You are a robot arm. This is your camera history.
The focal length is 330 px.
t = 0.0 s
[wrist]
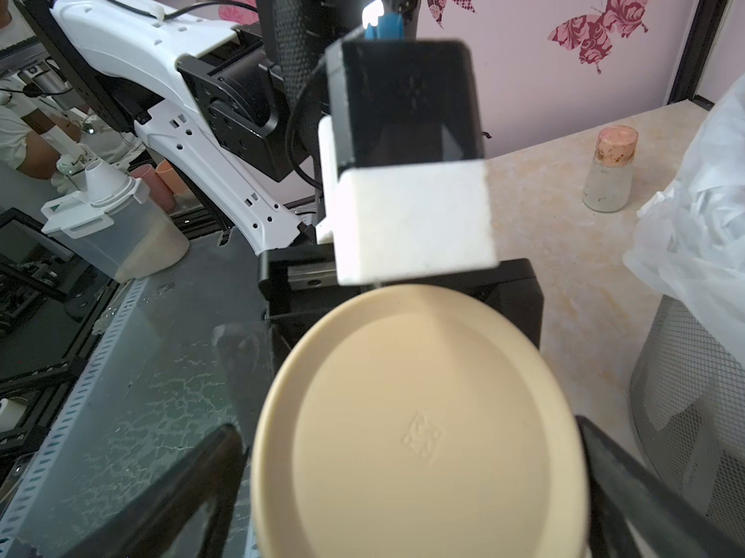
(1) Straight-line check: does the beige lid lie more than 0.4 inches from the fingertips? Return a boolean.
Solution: True
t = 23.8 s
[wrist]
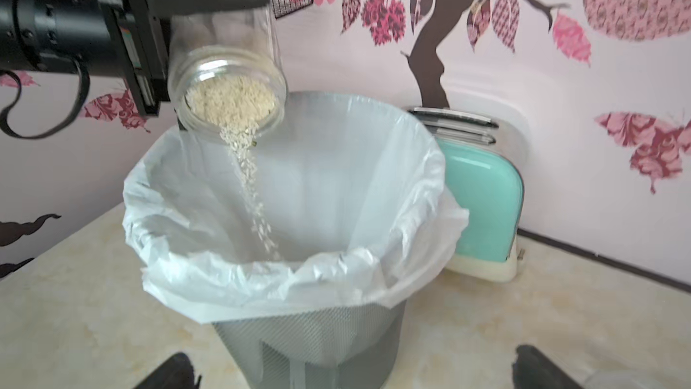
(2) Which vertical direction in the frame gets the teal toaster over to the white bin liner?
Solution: down
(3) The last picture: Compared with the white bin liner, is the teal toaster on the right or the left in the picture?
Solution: right
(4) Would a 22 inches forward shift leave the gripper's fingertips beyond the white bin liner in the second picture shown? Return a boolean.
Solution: True
